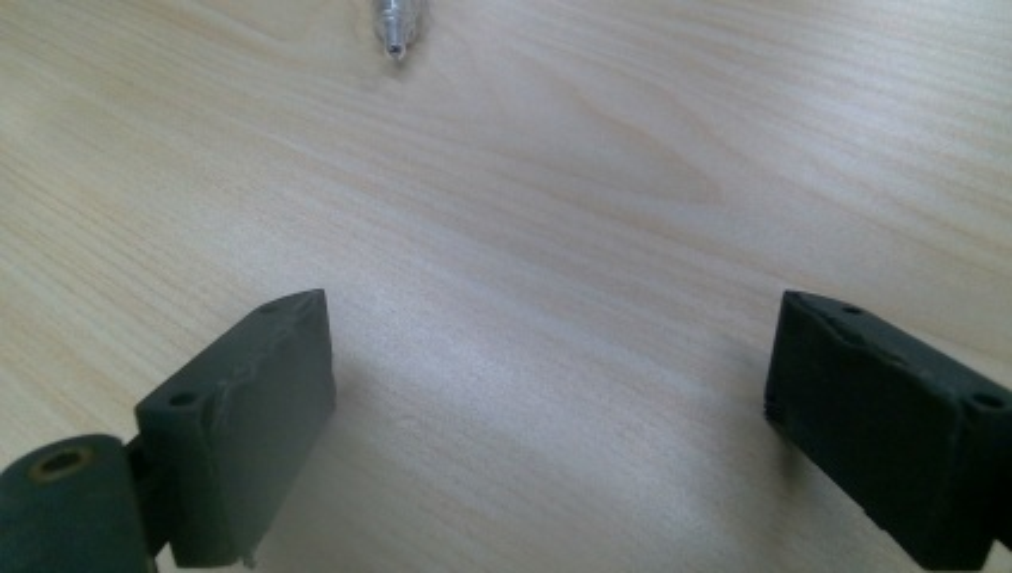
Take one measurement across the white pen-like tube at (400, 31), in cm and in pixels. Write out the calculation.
True size ≈ 1.2 cm
Edges: (375, 31), (418, 31)
Apparent size = 418 − 375 = 43 px
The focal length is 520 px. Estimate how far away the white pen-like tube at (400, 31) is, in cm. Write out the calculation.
Depth = focal length × true size / apparent size = 520 × 1.2 / 43 = 14.5 cm
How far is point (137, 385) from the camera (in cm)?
10.2
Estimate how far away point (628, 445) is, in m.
0.10
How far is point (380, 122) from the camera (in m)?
0.13
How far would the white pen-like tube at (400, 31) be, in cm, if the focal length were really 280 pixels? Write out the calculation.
Depth = focal length × true size / apparent size = 280 × 1.2 / 43 = 7.8 cm
